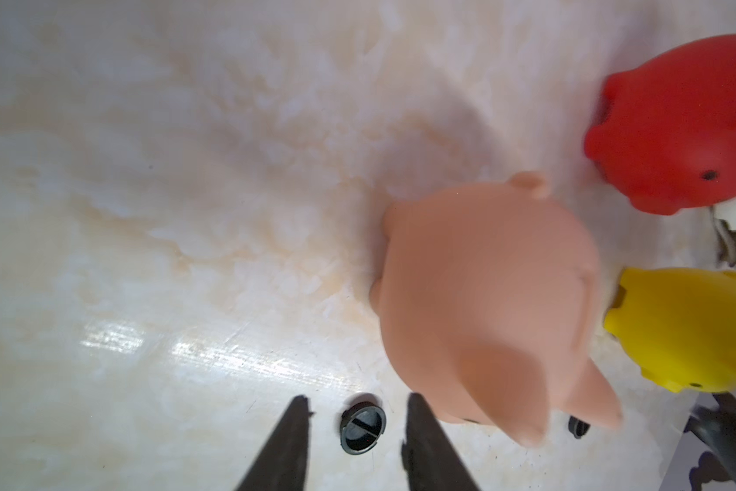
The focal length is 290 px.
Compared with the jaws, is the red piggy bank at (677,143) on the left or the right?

Looks like right.

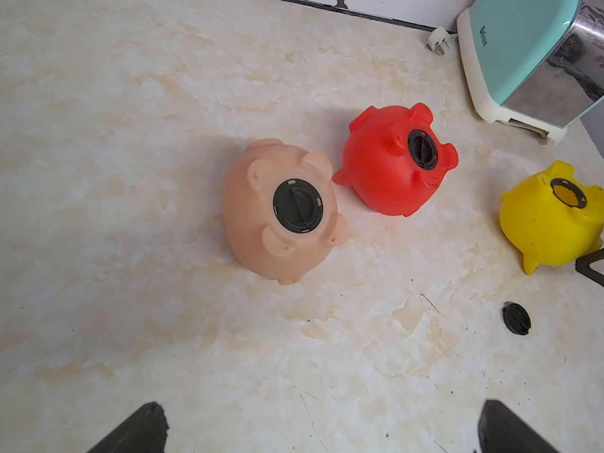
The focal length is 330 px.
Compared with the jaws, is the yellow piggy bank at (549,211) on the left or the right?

Looks like right.

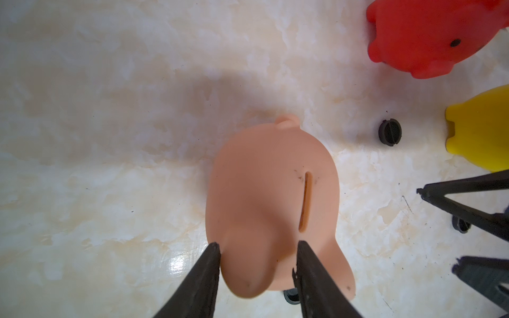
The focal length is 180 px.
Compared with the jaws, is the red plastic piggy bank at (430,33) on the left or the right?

Looks like right.

